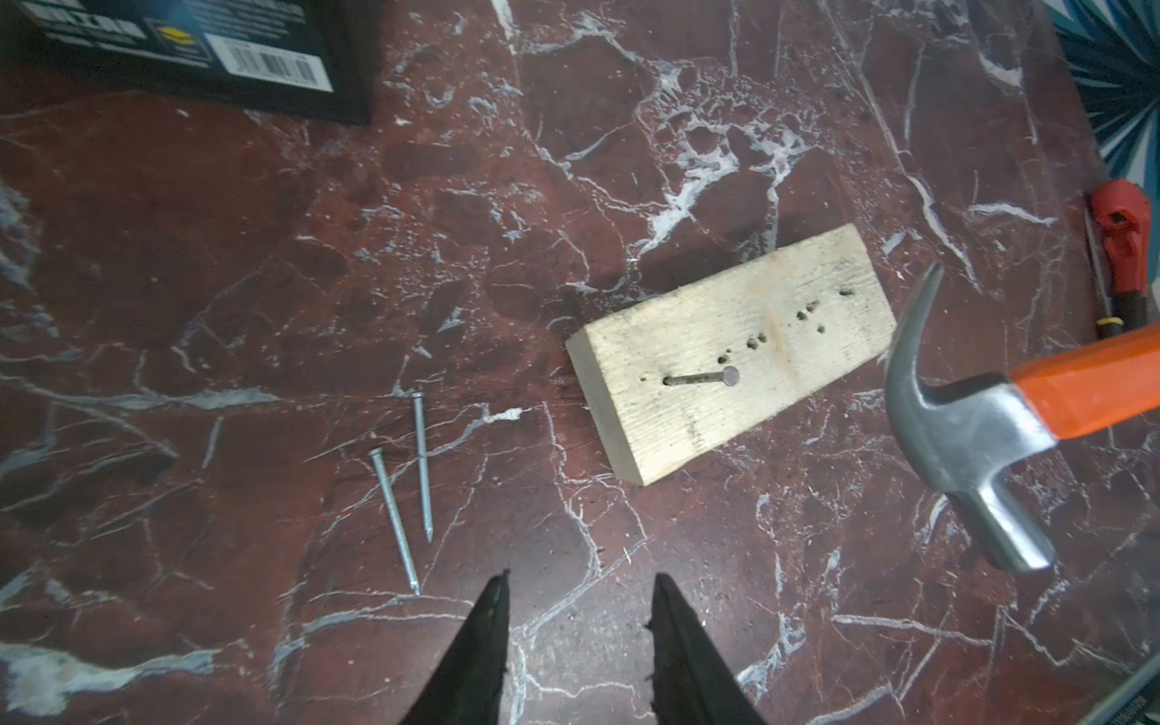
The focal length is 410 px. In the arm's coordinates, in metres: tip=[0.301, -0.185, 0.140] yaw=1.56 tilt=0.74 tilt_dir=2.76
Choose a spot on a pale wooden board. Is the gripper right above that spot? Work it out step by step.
Pale wooden board: at (658, 424)
Going straight down, the gripper lands at: (504, 514)
Gap right in the picture ≈ 0.069 m
Gap up in the picture ≈ 0.042 m
Picture right, in the arm's axes = (cos(yaw), sin(yaw)) = (cos(1.56), sin(1.56)) = (0.011, 1.000)
Picture up, in the arm's axes = (-sin(yaw), cos(yaw)) = (-1.000, 0.011)
Move = gap right × picture right + gap up × picture up = 0.069 × (0.011, 1.000) + 0.042 × (-1.000, 0.011) = (-0.041, 0.069) m
Goal = tip + move = (0.301, -0.185) + (-0.041, 0.069) = (0.260, -0.116) m
Length of the move = √((-0.041)² + 0.069²) = 0.080 m
Lined up (within 0.02 m)? 0.080 ≥ 0.02, so no
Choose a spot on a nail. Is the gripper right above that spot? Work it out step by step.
Nail: at (376, 454)
Going straight down, the gripper lands at: (504, 514)
Gap right in the picture ≈ -0.063 m
Gap up in the picture ≈ 0.028 m
Picture right, in the arm's axes = (cos(yaw), sin(yaw)) = (cos(1.56), sin(1.56)) = (0.011, 1.000)
Picture up, in the arm's axes = (-sin(yaw), cos(yaw)) = (-1.000, 0.011)
Move = gap right × picture right + gap up × picture up = -0.063 × (0.011, 1.000) + 0.028 × (-1.000, 0.011) = (-0.029, -0.063) m
Goal = tip + move = (0.301, -0.185) + (-0.029, -0.063) = (0.272, -0.248) m
Length of the move = √((-0.029)² + (-0.063)²) = 0.069 m
Lined up (within 0.02 m)? 0.069 ≥ 0.02, so no
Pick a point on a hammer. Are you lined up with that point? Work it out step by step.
Hammer: at (968, 426)
Going straight down, the gripper lands at: (504, 514)
Gap right in the picture ≈ 0.144 m
Gap up in the picture ≈ 0.038 m
Picture right, in the arm's axes = (cos(yaw), sin(yaw)) = (cos(1.56), sin(1.56)) = (0.011, 1.000)
Picture up, in the arm's axes = (-sin(yaw), cos(yaw)) = (-1.000, 0.011)
Move = gap right × picture right + gap up × picture up = 0.144 × (0.011, 1.000) + 0.038 × (-1.000, 0.011) = (-0.036, 0.144) m
Goal = tip + move = (0.301, -0.185) + (-0.036, 0.144) = (0.265, -0.041) m
Length of the move = √((-0.036)² + 0.144²) = 0.148 m
Lined up (within 0.02 m)? 0.148 ≥ 0.02, so no
